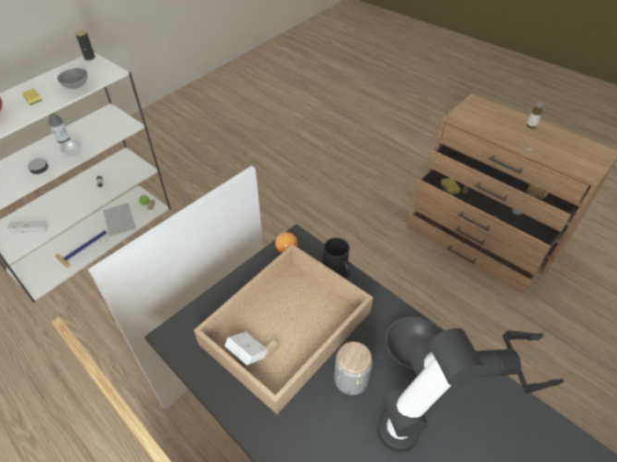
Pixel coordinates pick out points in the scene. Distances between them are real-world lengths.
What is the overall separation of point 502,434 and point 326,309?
54.2 cm

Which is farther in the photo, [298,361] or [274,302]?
[274,302]

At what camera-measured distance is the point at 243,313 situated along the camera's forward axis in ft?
4.725

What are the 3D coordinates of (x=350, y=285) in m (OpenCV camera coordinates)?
(0.118, 0.156, 1.422)

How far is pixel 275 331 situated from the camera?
140.2 cm

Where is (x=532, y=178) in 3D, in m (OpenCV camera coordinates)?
(1.021, -0.240, 2.325)

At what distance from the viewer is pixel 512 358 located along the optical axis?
1.084m

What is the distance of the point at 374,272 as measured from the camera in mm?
2638

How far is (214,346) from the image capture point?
1289 millimetres

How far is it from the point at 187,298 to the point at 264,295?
1.517 feet

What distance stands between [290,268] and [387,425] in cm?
55.6

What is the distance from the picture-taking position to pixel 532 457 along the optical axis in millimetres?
1187

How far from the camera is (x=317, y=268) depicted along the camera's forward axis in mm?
1485

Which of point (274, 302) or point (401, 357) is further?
point (274, 302)

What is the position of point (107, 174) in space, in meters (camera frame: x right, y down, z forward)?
(-1.116, -0.312, 2.700)

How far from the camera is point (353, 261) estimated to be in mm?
2687

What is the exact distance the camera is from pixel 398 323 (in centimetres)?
138.4

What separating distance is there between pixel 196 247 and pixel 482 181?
1458mm

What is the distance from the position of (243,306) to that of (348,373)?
398 millimetres

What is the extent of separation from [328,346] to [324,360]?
0.058m
